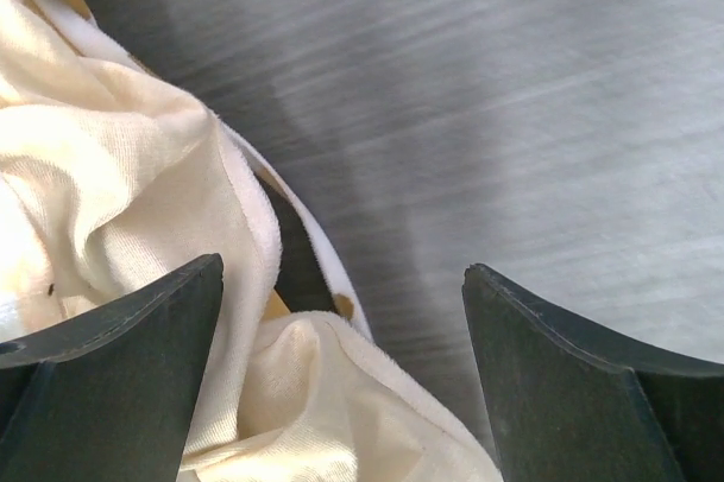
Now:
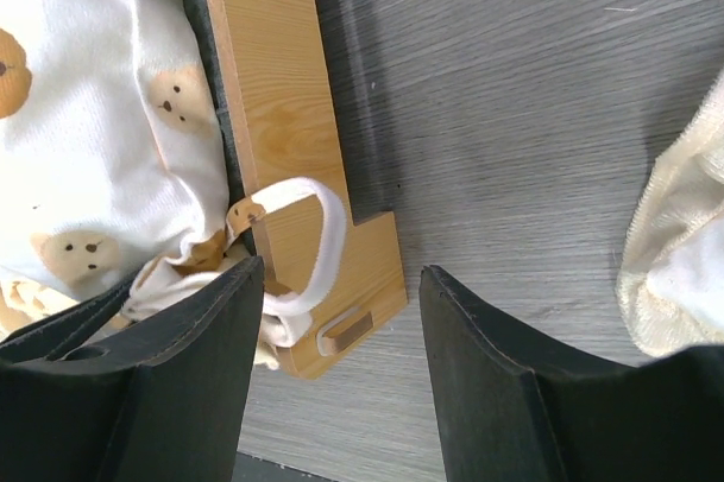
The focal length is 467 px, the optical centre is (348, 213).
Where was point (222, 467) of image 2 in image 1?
on the gripper
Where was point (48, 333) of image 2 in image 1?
moved
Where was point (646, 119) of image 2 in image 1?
out of view
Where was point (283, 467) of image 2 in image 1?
out of view
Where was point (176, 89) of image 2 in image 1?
out of view
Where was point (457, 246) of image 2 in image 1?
out of view
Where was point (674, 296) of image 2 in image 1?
out of view
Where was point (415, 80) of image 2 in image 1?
out of view
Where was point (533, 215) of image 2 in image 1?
out of view
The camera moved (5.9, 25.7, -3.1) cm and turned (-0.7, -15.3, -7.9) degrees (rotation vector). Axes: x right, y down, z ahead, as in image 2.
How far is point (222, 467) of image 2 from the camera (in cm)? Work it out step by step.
Match in image 1: it moves with the camera, so can't triangulate
Depth by eye ~ 10.1 cm
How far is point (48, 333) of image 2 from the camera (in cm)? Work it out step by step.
Match in image 1: it moved, so can't triangulate
Depth by eye ~ 18.1 cm
